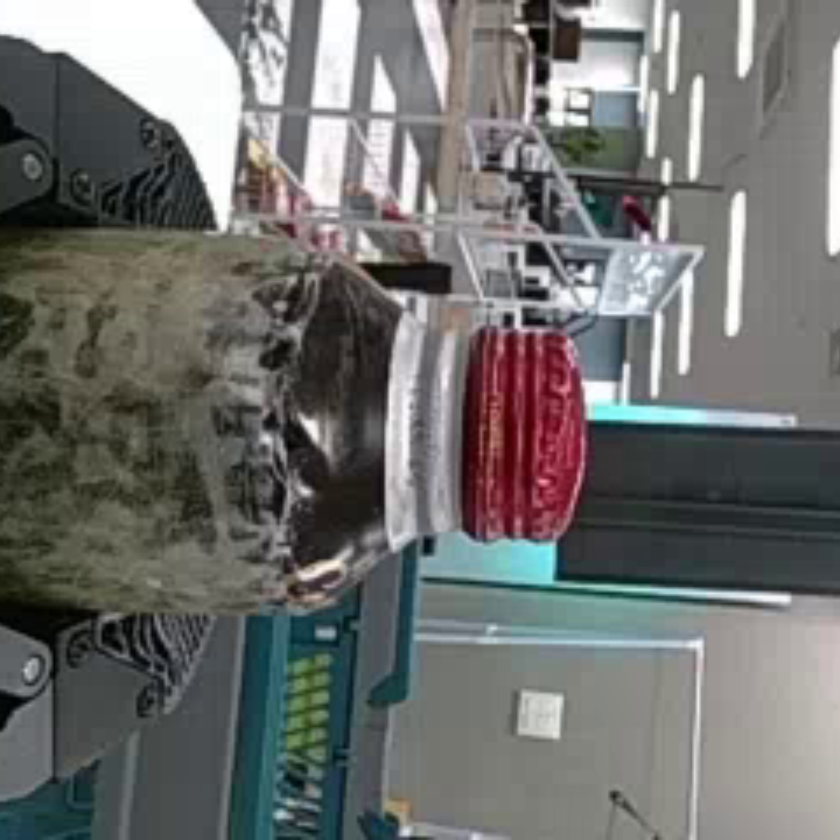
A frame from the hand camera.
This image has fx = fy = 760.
After a horizontal mirror of the image, is the bottle near column 180, row 428 found to the left or right of the red cap near column 526, row 386?
[A] left
[B] right
B
Scanning the image like a line of Arabic text, which would you come to first, the bottle near column 180, row 428 or the red cap near column 526, row 386?
[A] the red cap
[B] the bottle
A
